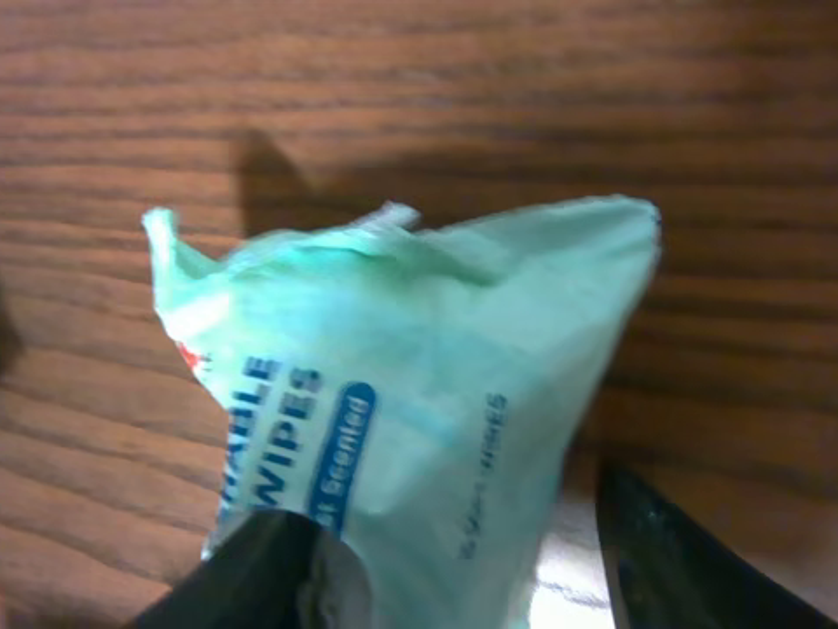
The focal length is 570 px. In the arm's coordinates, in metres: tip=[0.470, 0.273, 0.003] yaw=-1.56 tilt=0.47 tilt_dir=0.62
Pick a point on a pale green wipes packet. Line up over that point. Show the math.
Pale green wipes packet: at (416, 385)
Going straight down, the gripper lands at: (445, 520)
Offset right in the picture ≈ 0.001 m
Offset up in the picture ≈ 0.026 m
Picture right, in the arm's axes = (cos(yaw), sin(yaw)) = (cos(-1.56), sin(-1.56)) = (0.011, -1.000)
Picture up, in the arm's axes = (-sin(yaw), cos(yaw)) = (1.000, 0.011)
Move = offset right × picture right + offset up × picture up = 0.001 × (0.011, -1.000) + 0.026 × (1.000, 0.011) = (0.026, -0.001) m
Goal = tip + move = (0.470, 0.273) + (0.026, -0.001) = (0.496, 0.272) m
Length of the move = √(0.026² + (-0.001)²) = 0.026 m
Lined up already (within 0.02 m)? 0.026 ≥ 0.02, so no
